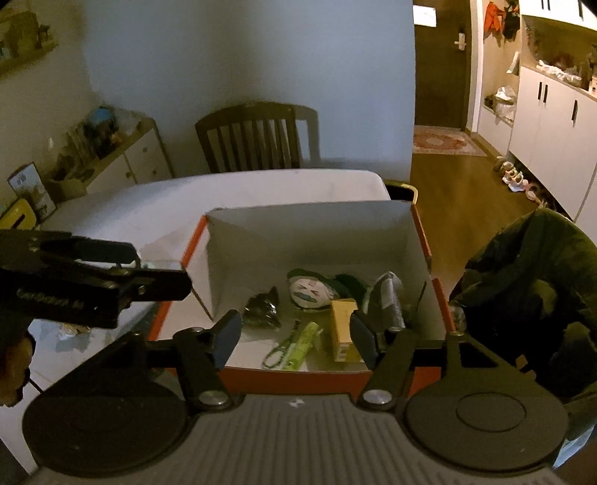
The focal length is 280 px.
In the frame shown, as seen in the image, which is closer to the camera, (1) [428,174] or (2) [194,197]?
(2) [194,197]

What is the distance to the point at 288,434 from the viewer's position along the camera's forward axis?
4.4 centimetres

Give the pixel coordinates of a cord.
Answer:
(287, 344)

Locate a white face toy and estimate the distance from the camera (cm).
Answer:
[310, 293], 32.3 cm

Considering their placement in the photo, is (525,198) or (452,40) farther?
(452,40)

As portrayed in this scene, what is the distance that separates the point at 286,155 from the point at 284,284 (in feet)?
3.059

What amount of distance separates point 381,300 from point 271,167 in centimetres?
104.8

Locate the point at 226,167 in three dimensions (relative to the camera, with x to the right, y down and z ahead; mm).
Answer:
(-322, -378, 1236)

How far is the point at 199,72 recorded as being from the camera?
39.45 inches

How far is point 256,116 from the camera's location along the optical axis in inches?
41.57

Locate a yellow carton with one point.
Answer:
(343, 330)

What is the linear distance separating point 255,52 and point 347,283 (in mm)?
1059

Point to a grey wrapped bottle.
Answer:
[388,299]

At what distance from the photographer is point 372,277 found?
0.367 metres

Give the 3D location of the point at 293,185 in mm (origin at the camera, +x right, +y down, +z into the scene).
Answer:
(-5, -131, 567)

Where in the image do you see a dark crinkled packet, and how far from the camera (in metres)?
(263,308), 0.339 metres

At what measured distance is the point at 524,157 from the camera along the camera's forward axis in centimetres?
150.7

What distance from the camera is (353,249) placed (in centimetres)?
37.2

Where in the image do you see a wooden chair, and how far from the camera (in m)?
[258, 136], 1.147 m

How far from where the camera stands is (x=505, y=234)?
0.504m

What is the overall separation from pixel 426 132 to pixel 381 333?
2843 mm

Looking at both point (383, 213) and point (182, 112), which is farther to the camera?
point (182, 112)

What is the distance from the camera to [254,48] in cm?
92.5
